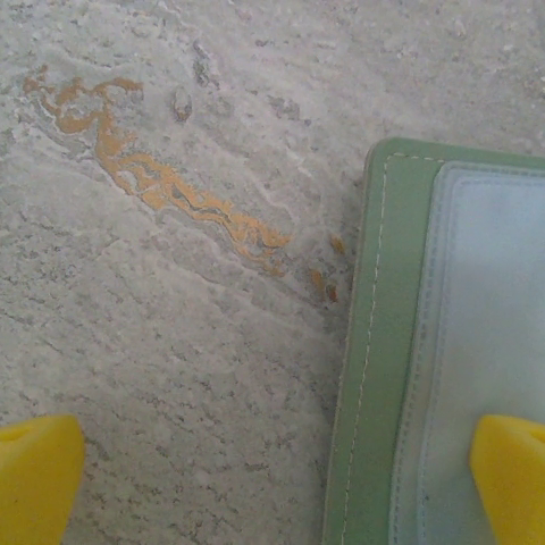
- alignment offset from the tool axis to the sage-green card holder located at <491, 295>: 4.1 centimetres right and 3.0 centimetres up
- the sage-green card holder located at <491, 295> observed depth: 8.6 centimetres
